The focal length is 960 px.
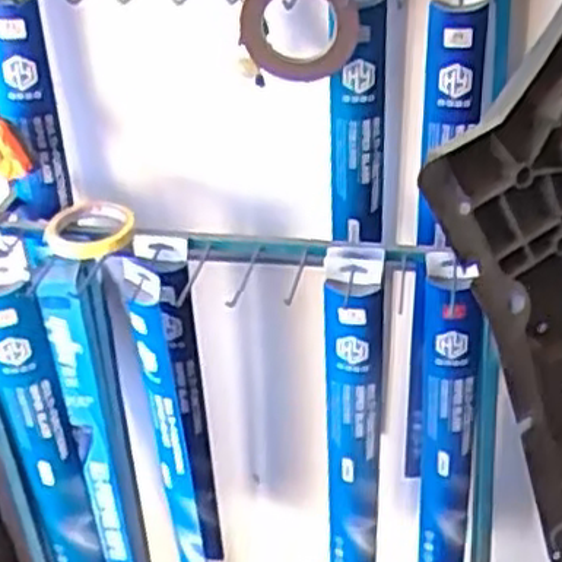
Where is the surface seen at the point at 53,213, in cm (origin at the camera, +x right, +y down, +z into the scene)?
(-26.8, -8.0, 115.3)

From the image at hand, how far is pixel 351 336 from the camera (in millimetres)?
1052

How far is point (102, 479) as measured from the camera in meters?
1.254

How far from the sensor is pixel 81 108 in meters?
1.168

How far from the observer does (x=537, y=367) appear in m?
1.010

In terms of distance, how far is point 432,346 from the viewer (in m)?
1.091

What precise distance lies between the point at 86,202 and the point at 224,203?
0.184m

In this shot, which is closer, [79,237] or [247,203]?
[79,237]

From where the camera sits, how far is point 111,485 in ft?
4.204

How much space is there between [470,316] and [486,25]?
1.036 feet

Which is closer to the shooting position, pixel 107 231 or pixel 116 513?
pixel 107 231

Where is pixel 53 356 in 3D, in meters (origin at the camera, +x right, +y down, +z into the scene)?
(-0.256, 0.085, 1.107)

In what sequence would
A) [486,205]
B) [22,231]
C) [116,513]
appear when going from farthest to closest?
1. [116,513]
2. [22,231]
3. [486,205]

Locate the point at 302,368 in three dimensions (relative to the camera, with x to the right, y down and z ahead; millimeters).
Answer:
(31, 122, 1349)

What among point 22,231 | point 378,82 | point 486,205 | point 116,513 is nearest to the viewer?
point 486,205

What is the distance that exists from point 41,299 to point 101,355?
0.108 metres

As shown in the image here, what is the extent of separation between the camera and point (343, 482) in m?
1.204

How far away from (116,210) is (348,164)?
270 mm

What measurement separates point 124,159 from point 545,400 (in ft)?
1.953

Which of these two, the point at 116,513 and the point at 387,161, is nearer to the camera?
the point at 387,161

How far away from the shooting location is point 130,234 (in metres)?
1.066

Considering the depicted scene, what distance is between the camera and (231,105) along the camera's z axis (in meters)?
1.094

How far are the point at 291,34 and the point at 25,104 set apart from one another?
1.032 feet
